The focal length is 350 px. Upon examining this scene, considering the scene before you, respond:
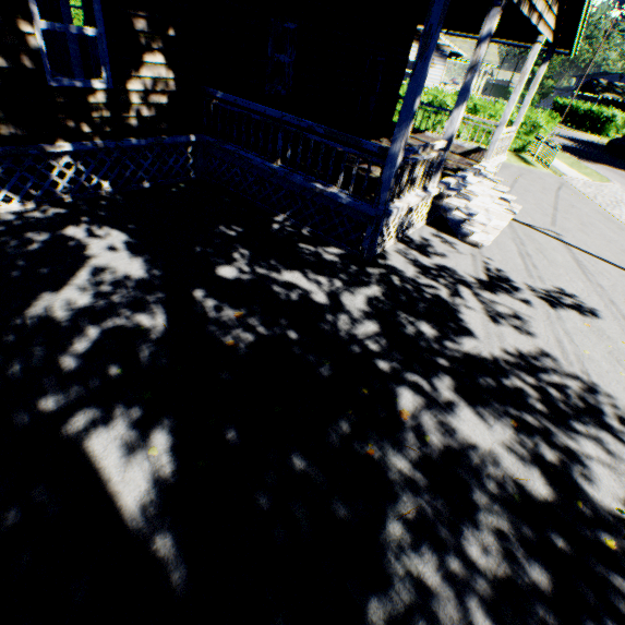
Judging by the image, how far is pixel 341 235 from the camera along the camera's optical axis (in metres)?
6.97

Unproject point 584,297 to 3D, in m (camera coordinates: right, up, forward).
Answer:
(5.70, 0.34, 7.20)

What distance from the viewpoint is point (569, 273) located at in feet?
26.4

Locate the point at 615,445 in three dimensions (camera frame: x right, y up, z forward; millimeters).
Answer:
(3696, -1605, 4254)

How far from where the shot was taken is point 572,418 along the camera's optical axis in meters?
4.48

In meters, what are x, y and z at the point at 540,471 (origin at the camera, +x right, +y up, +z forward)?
(2.47, -1.71, 3.80)

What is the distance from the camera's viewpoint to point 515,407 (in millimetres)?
4472

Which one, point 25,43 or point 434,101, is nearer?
point 25,43

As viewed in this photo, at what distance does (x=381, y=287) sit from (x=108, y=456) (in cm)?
460

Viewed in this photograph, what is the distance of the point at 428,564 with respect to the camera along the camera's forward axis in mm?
2958

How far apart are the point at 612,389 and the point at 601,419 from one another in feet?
2.67

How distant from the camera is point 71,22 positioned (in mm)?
9550

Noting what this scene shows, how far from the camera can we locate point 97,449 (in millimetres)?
3246

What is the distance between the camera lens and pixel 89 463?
3.15m

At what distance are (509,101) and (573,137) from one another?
3533cm

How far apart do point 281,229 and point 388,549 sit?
19.2 feet

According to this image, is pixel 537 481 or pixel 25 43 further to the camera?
pixel 25 43

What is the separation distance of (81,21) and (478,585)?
29188 millimetres

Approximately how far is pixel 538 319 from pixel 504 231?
13.9 feet

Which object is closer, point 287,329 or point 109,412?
point 109,412

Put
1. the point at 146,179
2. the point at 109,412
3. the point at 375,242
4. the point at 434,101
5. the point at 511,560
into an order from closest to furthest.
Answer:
the point at 511,560, the point at 109,412, the point at 375,242, the point at 146,179, the point at 434,101

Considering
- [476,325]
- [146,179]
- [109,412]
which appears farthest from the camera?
[146,179]

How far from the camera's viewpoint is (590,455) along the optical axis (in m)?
4.08
